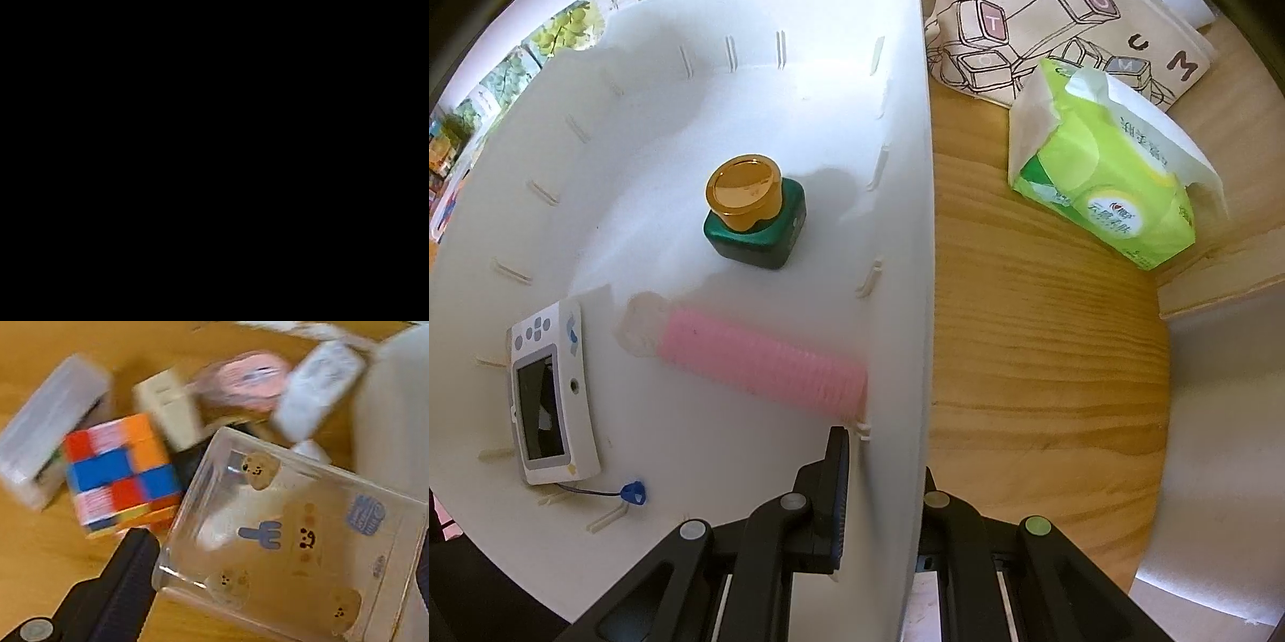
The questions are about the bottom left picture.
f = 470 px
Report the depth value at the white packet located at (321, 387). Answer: 0.304 m
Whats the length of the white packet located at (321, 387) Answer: 0.079 m
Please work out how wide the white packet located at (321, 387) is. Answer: 0.036 m
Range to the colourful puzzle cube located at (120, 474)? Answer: 0.243 m
